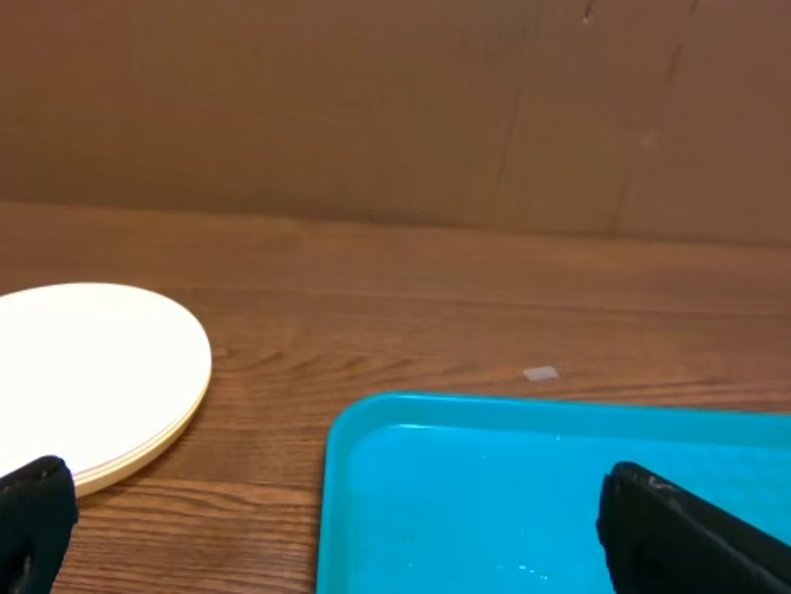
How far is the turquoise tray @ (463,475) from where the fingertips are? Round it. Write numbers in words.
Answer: nine inches
